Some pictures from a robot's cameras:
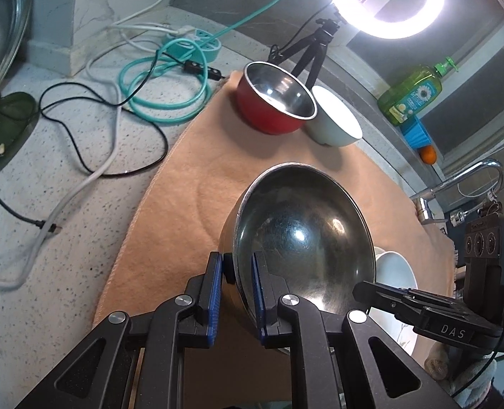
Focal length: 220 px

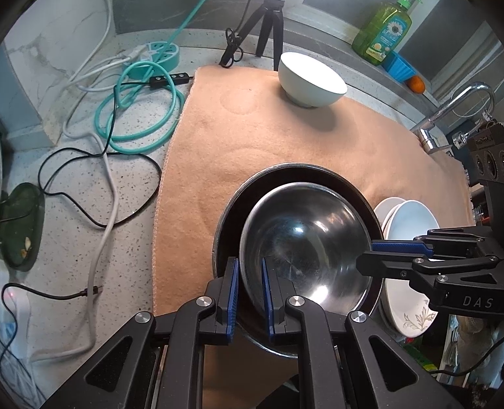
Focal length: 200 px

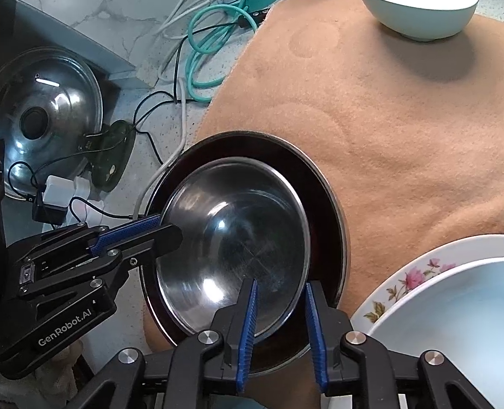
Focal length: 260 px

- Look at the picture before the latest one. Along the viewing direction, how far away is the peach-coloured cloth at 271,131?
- Roughly 250 millimetres from the viewpoint.
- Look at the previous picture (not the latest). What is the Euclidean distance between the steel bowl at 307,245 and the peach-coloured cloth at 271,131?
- It's about 158 millimetres.
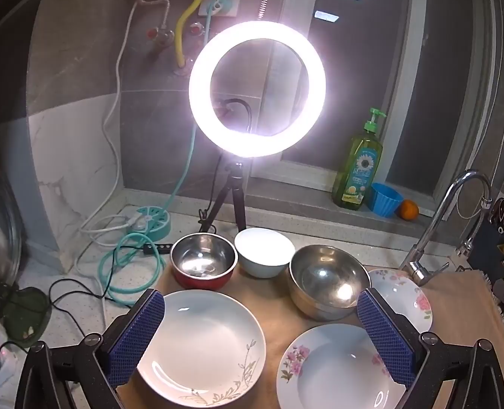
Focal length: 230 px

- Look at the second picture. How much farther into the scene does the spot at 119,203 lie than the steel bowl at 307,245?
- About 40 millimetres further away.
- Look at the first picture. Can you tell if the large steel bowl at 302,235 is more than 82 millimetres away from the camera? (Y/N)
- Y.
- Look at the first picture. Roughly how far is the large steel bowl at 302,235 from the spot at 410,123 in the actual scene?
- It's about 610 millimetres.
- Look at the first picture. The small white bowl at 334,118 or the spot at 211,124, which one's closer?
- The spot at 211,124 is nearer the lens.
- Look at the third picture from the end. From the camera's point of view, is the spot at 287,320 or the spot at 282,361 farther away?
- The spot at 282,361 lies farther out.
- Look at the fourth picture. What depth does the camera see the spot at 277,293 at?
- About 386 millimetres.
